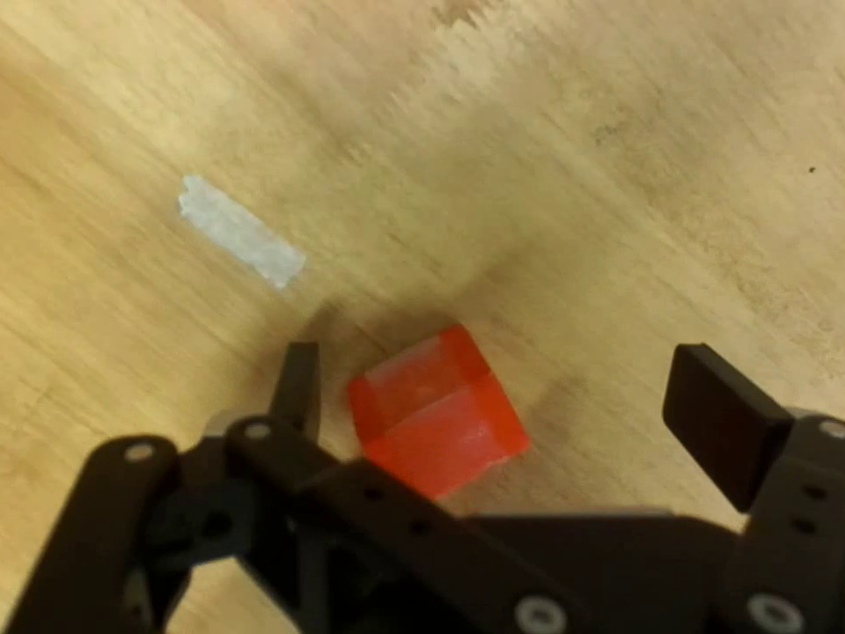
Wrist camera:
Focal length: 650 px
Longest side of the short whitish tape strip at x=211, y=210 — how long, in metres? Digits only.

0.039

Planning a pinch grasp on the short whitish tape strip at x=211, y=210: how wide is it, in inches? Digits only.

0.5

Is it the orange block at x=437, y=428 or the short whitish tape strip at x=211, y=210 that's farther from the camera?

short whitish tape strip

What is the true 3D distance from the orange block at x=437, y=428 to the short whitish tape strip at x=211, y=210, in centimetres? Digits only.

9.0

